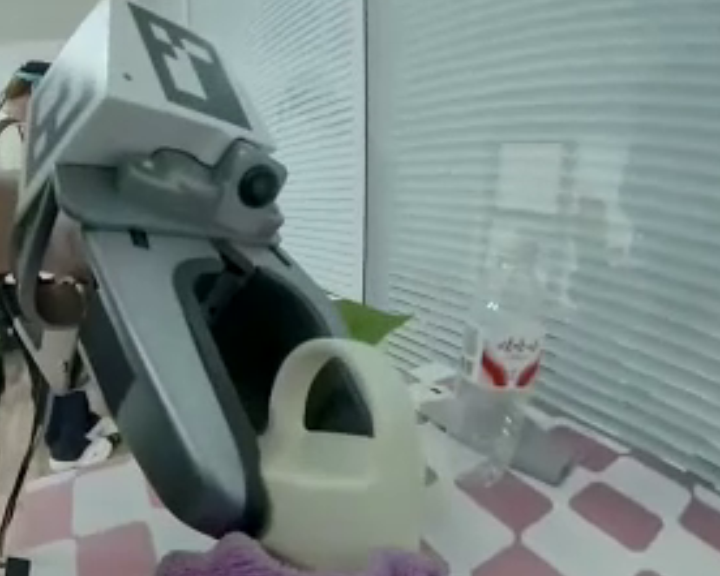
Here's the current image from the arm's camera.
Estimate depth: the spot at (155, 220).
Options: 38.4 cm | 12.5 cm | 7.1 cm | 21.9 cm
12.5 cm

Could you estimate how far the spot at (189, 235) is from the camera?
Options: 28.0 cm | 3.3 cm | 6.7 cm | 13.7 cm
13.7 cm

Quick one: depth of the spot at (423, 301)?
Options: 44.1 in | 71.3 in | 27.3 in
27.3 in

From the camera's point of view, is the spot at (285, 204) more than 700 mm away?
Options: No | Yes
Yes

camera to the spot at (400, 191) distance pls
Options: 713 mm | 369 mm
713 mm

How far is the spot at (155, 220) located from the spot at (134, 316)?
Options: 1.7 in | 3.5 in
1.7 in

